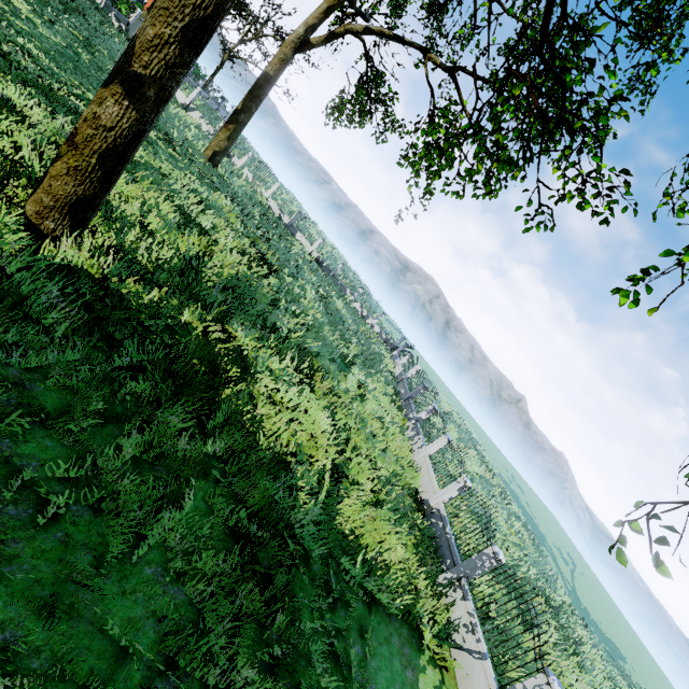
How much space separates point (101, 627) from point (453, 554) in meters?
10.4

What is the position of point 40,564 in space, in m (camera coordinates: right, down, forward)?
(-3.34, 2.42, 3.78)

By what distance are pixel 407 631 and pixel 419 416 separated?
12.2 meters

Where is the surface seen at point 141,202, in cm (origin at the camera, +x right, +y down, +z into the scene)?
(-651, -454, 1105)

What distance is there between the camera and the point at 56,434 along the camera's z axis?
475 centimetres

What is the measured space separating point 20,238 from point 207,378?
13.9 feet

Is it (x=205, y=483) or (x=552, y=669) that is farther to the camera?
(x=552, y=669)

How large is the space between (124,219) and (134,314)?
316cm

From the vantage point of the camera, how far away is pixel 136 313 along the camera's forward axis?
24.5 feet

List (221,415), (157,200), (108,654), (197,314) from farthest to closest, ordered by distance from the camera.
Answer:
(157,200)
(197,314)
(221,415)
(108,654)

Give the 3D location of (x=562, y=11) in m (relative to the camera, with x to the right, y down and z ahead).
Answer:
(4.10, -6.26, 6.48)

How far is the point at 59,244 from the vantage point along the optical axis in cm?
688

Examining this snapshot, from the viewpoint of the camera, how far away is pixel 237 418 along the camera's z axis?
25.7 feet

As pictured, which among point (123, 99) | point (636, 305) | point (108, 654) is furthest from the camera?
point (636, 305)

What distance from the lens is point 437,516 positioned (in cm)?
1310

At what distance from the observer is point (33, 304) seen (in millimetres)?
5734

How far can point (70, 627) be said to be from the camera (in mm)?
3656

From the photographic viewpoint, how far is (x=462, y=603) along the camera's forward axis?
9.89m

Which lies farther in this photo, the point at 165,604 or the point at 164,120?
the point at 164,120

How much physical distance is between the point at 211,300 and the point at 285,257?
13.8 metres

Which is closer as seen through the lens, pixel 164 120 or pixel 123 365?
pixel 123 365

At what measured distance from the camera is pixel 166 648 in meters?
4.15

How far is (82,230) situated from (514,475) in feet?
236
